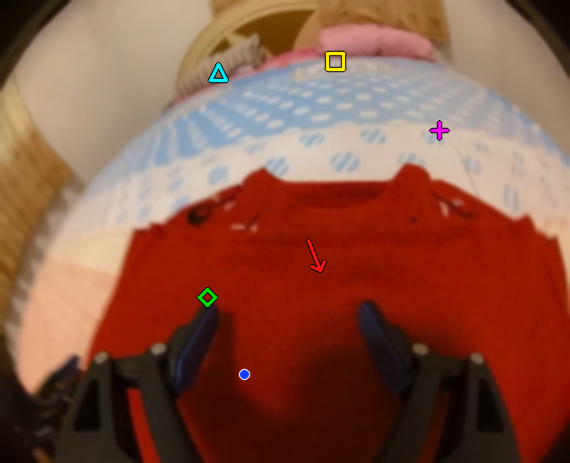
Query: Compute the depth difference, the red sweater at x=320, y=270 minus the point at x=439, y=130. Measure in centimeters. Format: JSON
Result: {"value_cm": -6.2}
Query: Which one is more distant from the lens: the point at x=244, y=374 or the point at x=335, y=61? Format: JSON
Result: {"value": "point at x=335, y=61"}
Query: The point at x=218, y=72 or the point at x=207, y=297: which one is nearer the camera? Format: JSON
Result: {"value": "point at x=207, y=297"}
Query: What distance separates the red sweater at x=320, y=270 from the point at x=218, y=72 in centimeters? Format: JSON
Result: {"value_cm": 139.3}
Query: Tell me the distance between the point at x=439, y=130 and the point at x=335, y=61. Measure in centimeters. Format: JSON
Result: {"value_cm": 70.0}
